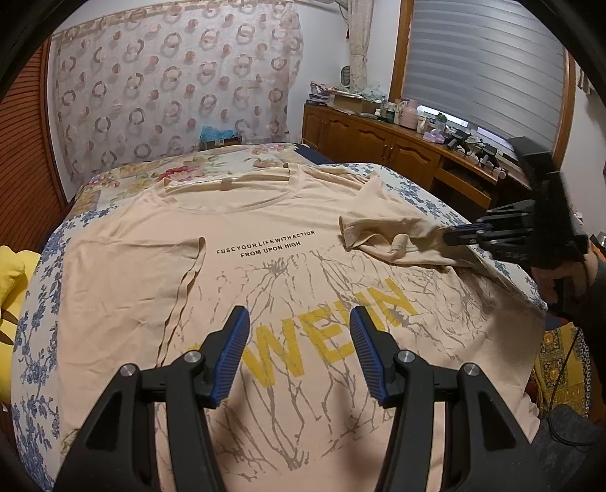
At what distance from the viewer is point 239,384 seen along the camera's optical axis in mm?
127

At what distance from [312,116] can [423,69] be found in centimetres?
116.4

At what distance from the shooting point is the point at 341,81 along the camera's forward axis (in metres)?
1.979

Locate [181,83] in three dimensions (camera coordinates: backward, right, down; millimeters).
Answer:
(-1335, -972, -1373)

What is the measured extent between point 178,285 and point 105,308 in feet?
0.253

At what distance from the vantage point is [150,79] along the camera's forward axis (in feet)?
3.818

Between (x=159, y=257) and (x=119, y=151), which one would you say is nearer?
(x=159, y=257)

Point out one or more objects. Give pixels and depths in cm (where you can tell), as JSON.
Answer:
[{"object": "padded patterned headboard", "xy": [171, 86], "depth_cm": 130.6}, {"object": "yellow pillow", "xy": [11, 283]}, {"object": "beige T-shirt", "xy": [265, 226], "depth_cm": 25.8}, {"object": "wooden cabinet", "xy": [379, 143], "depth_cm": 144.3}]

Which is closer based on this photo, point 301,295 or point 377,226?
point 301,295

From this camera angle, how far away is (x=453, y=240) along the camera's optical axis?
0.732 feet

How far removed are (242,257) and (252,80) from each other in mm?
2086

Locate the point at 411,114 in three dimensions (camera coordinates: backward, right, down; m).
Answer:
(-1.395, 0.831, -1.034)

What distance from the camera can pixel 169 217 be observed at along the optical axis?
256mm

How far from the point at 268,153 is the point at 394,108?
115.9cm

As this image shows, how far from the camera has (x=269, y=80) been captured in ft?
5.438

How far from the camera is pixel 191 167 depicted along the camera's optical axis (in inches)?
42.67

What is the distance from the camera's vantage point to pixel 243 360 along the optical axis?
141mm

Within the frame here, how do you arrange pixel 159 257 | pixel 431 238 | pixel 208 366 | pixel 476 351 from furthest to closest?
pixel 431 238 → pixel 159 257 → pixel 476 351 → pixel 208 366
